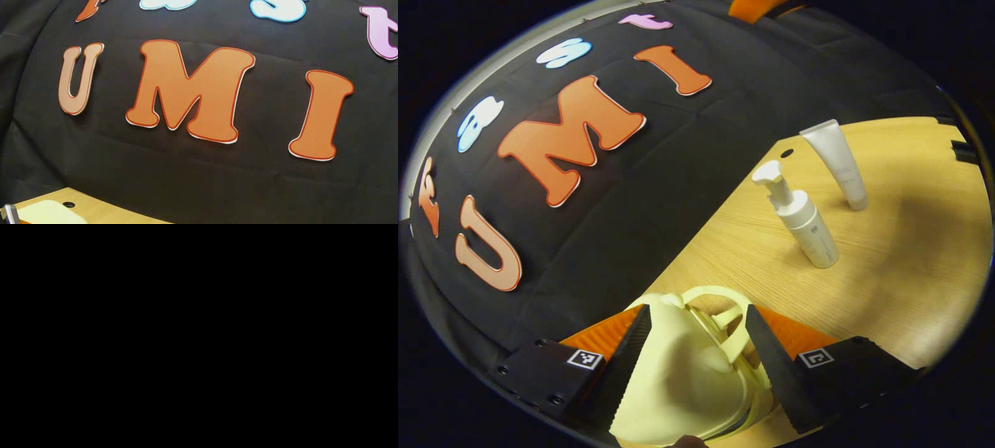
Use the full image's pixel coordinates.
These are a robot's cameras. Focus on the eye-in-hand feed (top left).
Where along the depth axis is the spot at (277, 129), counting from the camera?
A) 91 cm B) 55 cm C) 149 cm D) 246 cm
B
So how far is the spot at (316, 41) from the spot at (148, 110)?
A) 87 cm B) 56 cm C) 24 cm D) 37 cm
B
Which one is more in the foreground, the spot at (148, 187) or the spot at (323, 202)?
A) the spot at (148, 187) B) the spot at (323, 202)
B
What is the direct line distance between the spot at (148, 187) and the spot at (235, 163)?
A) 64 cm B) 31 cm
B
